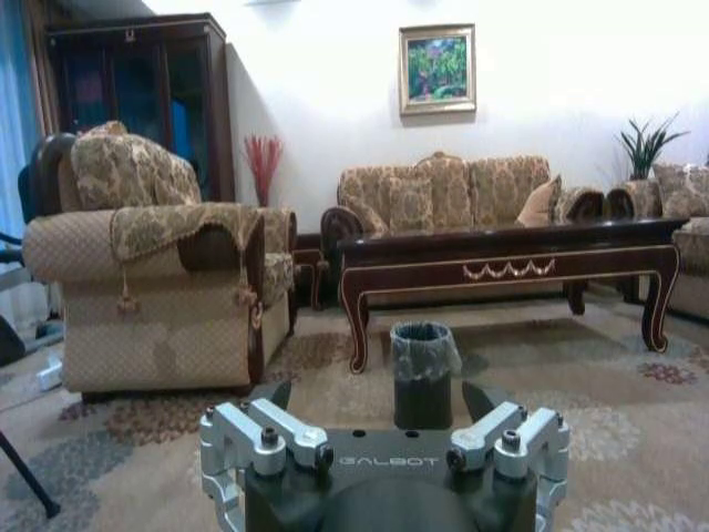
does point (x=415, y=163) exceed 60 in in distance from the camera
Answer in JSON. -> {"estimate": true}
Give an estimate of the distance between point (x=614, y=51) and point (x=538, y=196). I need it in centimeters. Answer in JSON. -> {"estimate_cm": 158.6}
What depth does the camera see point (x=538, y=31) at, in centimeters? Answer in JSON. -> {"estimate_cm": 358.7}
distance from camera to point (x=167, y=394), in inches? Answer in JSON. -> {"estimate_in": 67.3}
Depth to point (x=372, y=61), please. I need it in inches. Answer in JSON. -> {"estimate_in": 144.5}
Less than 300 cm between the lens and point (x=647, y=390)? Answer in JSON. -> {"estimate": true}
